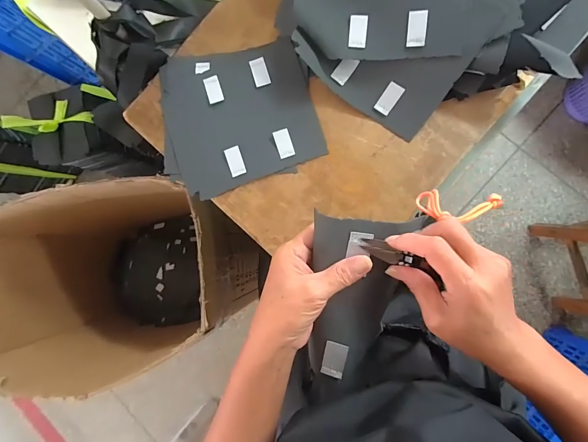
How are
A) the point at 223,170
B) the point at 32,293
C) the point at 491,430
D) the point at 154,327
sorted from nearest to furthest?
the point at 491,430 < the point at 223,170 < the point at 32,293 < the point at 154,327

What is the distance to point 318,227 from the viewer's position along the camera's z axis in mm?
259

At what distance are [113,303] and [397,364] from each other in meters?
1.071

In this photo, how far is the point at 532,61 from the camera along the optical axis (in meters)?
0.322

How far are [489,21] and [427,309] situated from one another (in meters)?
0.309

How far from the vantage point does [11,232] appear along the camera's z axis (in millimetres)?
801

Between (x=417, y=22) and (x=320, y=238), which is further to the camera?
(x=417, y=22)

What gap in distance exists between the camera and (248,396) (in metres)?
0.256

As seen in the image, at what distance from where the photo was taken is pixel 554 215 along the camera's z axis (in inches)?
42.80

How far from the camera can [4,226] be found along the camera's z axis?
2.487 ft

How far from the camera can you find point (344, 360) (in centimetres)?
28.9

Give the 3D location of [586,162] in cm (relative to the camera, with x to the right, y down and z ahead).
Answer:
(107.7, -21.5, 110.4)

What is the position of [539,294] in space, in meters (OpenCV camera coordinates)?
(0.861, 0.258, 1.082)

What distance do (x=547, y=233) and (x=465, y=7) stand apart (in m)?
0.998

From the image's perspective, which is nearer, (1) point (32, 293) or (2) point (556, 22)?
(2) point (556, 22)

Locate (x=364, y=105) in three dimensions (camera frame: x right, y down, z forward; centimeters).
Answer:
(9.1, -14.8, 39.7)

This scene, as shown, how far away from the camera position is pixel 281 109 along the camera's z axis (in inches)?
16.28

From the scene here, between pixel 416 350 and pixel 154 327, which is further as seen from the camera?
pixel 154 327

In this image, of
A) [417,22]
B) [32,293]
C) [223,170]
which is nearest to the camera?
[417,22]

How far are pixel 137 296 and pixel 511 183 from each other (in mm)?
1364

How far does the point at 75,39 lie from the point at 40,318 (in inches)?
30.56

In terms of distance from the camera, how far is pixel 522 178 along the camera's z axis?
110.5 centimetres

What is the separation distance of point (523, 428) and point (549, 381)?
49mm
